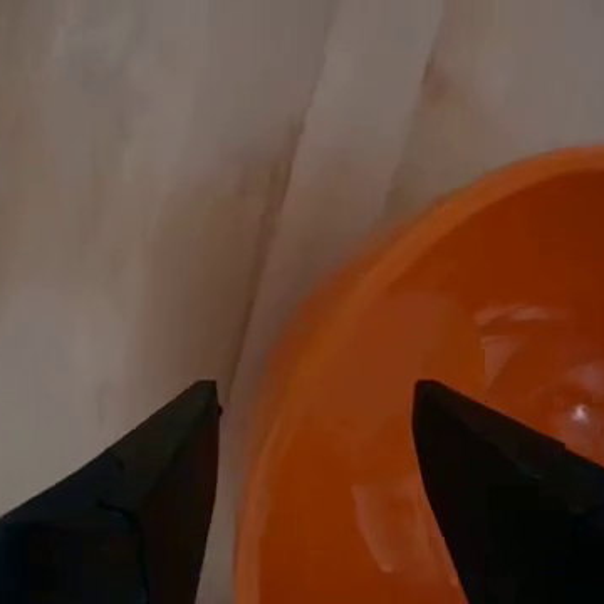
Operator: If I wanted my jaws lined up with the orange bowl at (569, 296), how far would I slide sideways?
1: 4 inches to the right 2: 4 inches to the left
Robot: 1
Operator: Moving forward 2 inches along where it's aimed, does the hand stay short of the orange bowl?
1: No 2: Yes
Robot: 2
